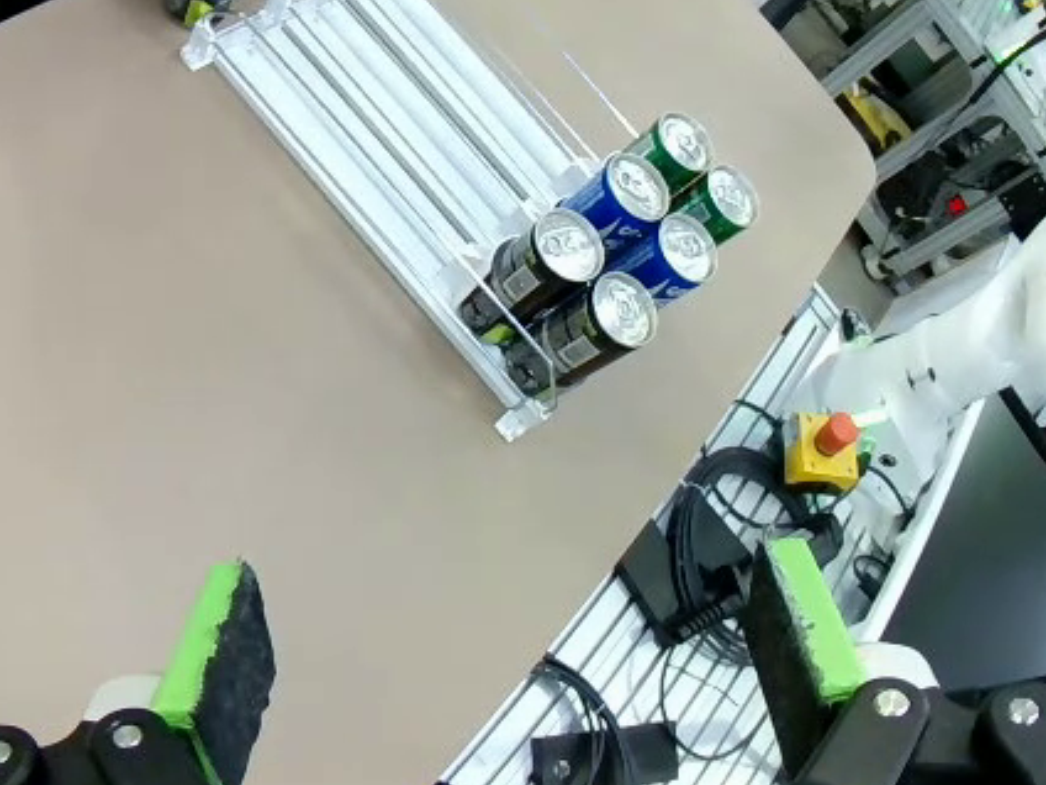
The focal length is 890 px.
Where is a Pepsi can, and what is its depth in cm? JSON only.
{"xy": [625, 198], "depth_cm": 59.5}
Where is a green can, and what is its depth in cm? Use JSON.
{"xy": [724, 198], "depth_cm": 62.8}
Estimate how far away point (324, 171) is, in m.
0.65
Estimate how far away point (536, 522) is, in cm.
62.6
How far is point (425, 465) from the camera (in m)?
0.60
